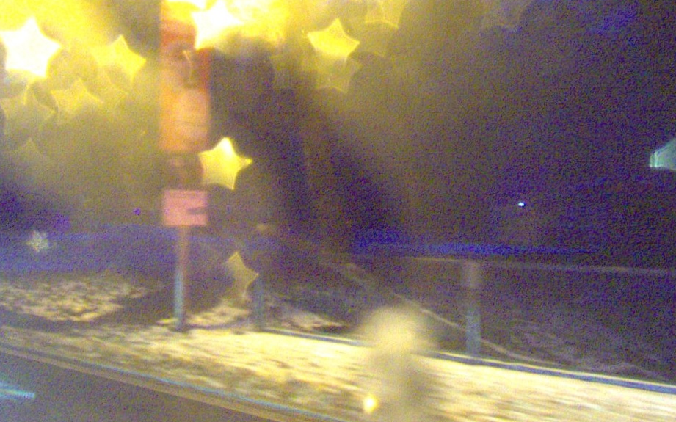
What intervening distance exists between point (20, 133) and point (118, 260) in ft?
146

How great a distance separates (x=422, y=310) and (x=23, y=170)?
41.4 metres

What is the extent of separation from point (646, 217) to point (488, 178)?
15.6 m

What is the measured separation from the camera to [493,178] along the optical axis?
51429mm

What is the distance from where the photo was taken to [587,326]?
41.7ft

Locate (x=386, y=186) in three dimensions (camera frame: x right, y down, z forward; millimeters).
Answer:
(3746, -1921, 58605)

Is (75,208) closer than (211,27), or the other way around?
(211,27)

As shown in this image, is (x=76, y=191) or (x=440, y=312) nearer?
(x=440, y=312)

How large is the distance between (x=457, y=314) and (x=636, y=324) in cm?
271

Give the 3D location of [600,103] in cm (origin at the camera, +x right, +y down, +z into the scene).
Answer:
(391, -158, 1136)

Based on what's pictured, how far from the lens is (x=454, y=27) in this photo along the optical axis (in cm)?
1973

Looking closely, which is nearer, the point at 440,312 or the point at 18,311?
the point at 18,311

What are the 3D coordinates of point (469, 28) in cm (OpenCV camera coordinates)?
(346, -472, 1974)

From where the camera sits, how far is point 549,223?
130ft

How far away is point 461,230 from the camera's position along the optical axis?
143ft

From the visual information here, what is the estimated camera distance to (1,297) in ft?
37.1

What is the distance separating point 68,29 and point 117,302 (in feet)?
20.9

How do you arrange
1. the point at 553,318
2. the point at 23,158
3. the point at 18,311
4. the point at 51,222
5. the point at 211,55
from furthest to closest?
the point at 23,158 → the point at 51,222 → the point at 553,318 → the point at 18,311 → the point at 211,55

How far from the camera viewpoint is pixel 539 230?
40085mm

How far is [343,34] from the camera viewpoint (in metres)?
15.1

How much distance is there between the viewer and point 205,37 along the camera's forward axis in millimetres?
8947

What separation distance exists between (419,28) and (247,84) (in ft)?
13.6

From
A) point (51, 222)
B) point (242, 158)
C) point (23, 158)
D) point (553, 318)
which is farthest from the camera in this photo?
point (23, 158)
